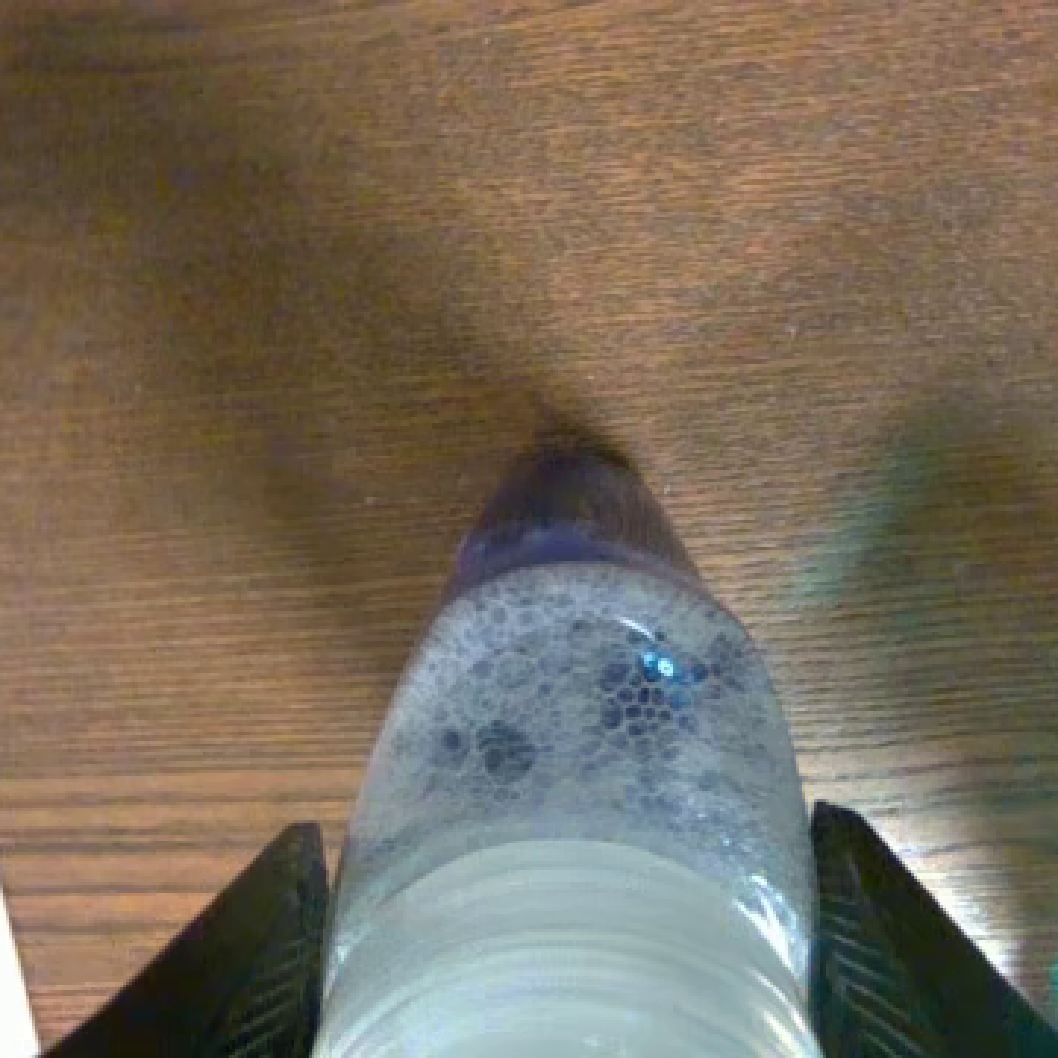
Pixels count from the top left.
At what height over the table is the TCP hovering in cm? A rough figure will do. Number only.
10
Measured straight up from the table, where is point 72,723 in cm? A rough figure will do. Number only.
0
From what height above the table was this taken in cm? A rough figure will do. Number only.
18
